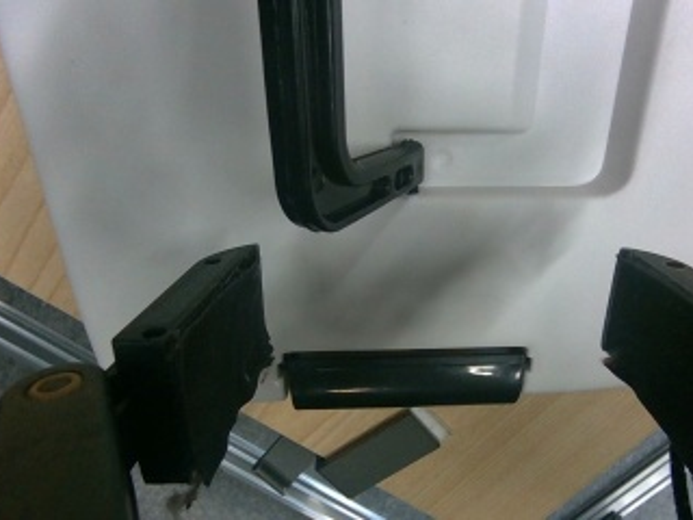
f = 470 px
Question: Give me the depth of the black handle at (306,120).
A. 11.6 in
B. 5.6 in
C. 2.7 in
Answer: C. 2.7 in

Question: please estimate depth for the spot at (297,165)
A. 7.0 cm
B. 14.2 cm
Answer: A. 7.0 cm

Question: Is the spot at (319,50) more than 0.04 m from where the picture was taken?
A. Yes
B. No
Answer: A. Yes

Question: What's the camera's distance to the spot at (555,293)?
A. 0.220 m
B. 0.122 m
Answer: B. 0.122 m

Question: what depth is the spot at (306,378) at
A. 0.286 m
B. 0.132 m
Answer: B. 0.132 m

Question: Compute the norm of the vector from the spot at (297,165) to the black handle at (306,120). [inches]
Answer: 0.3 in

